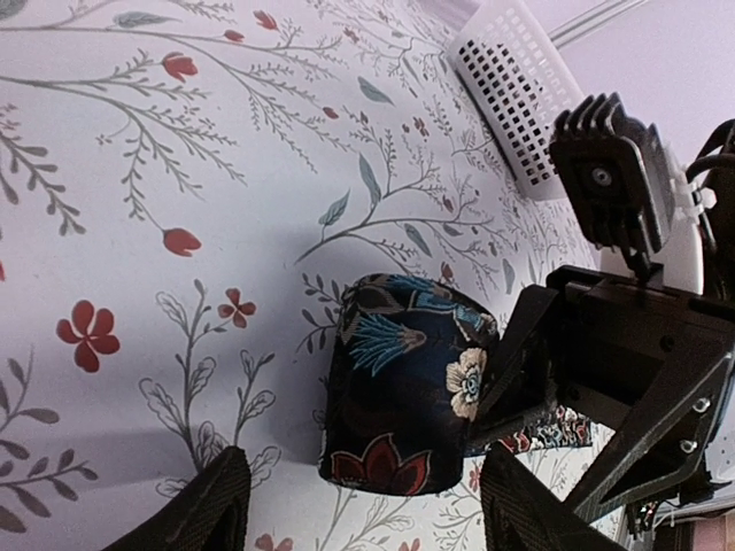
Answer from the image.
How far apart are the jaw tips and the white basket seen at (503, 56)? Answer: I'd put it at 37.0 centimetres.
